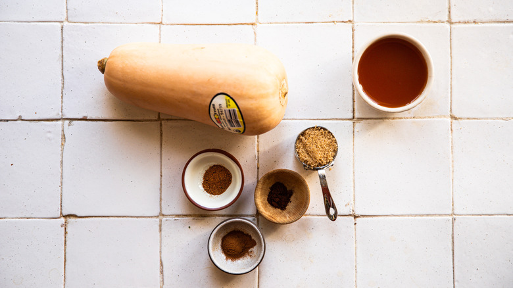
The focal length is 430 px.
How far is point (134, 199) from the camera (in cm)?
61.4
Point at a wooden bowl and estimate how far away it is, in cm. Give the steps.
Position in the image: (295, 198)
Edge pixels: (255, 187), (309, 204)
Size in pixels = √((309 - 255)² + (204 - 187)²) = 57 px
Actual size ≈ 7.8 cm
Depth = focal length × actual size / size in pixels = 430 × 7.8 / 57 = 58.8 cm
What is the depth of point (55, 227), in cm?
61.4
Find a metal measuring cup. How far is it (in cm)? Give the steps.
Position in the image: (322, 178)
Edge pixels: (308, 127), (334, 220)
Size in pixels = √((334 - 308)² + (220 - 127)²) = 97 px
Actual size ≈ 12.7 cm
Depth = focal length × actual size / size in pixels = 430 × 12.7 / 97 = 56.3 cm
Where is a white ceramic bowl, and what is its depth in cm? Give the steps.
Position in the image: (427, 62)
Edge pixels: (356, 91), (430, 56)
Size in pixels = √((430 - 356)² + (91 - 56)²) = 82 px
Actual size ≈ 10.7 cm
Depth = focal length × actual size / size in pixels = 430 × 10.7 / 82 = 56.1 cm
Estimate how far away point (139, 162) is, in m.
0.613
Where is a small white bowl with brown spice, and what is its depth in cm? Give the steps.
Position in the image: (212, 179)
Edge pixels: (181, 182), (243, 177)
Size in pixels = √((243 - 181)² + (182 - 177)²) = 62 px
Actual size ≈ 8.6 cm
Depth = focal length × actual size / size in pixels = 430 × 8.6 / 62 = 59.6 cm
